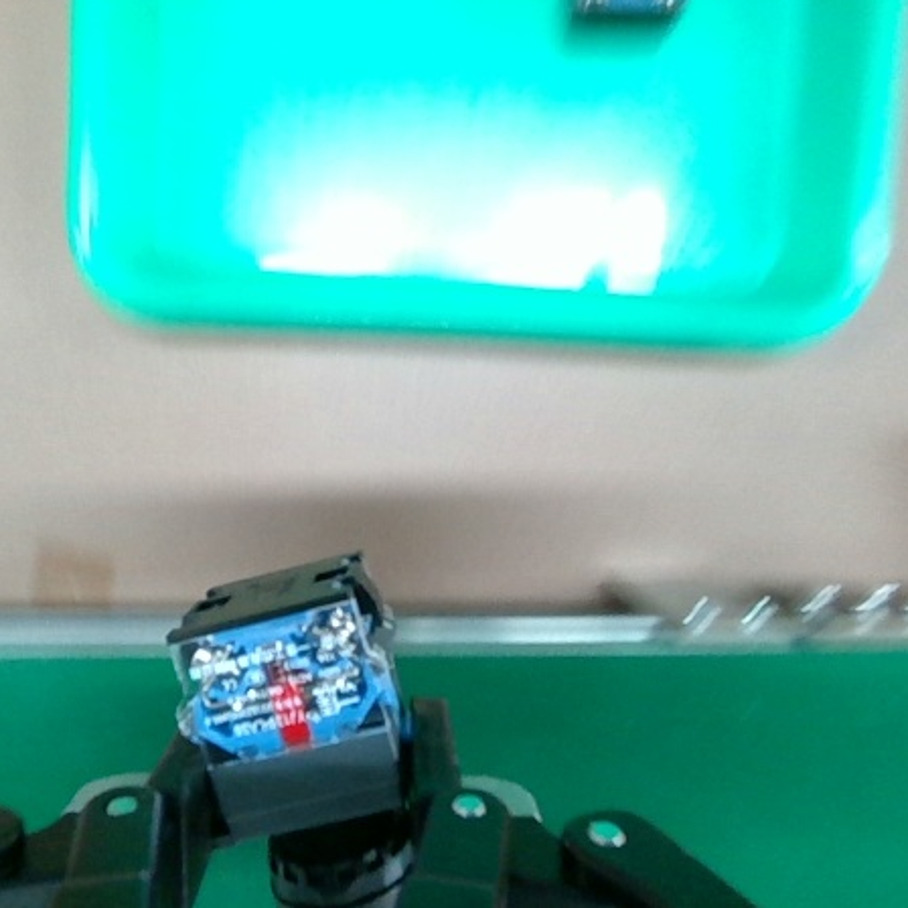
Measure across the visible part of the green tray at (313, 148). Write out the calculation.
Real size: about 25.1 cm
Edge pixels: (71, 159), (892, 159)
Size in the image = 892 - 71 = 821 px
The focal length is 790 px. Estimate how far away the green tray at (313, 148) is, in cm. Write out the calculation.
Depth = focal length * real size / size in the image = 790 * 25.1 / 821 = 24.2 cm
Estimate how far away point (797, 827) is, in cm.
20.5
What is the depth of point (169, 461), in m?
0.28
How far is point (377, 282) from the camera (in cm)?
25.8
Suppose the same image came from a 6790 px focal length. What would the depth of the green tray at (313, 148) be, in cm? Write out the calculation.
Depth = focal length * real size / size in the image = 6790 * 25.1 / 821 = 207.6 cm
